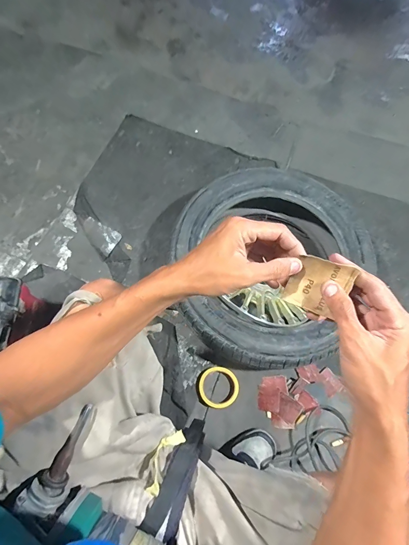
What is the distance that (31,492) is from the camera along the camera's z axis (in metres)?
0.328

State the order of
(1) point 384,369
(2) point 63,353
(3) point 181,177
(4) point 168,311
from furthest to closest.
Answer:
(3) point 181,177 → (4) point 168,311 → (2) point 63,353 → (1) point 384,369

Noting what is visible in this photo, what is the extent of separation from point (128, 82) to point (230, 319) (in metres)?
0.991

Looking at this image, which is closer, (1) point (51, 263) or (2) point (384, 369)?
(2) point (384, 369)

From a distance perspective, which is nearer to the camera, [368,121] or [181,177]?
[181,177]

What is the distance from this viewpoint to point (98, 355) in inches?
12.30

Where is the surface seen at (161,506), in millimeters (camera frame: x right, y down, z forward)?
(-55, 302, 377)

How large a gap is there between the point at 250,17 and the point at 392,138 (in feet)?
2.678

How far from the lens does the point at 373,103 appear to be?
1138 millimetres

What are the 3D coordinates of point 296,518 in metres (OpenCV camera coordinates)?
(0.105, 0.279, 0.332)

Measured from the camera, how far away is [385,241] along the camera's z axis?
2.938 ft

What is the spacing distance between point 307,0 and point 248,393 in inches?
66.90

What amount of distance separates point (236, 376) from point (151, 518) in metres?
0.406

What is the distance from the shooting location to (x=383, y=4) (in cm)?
133.4

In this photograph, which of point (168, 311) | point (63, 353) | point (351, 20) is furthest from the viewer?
point (351, 20)

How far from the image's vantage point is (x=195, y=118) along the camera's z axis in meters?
1.058

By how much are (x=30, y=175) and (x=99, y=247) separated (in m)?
0.363

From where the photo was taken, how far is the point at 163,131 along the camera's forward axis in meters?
1.028

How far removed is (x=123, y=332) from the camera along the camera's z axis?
0.313 m

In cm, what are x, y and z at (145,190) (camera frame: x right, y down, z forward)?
(-19.0, -26.3, 94.2)

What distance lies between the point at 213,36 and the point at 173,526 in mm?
1561

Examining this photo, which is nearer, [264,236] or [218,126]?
[264,236]

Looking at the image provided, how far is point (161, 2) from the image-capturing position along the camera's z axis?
4.249 feet
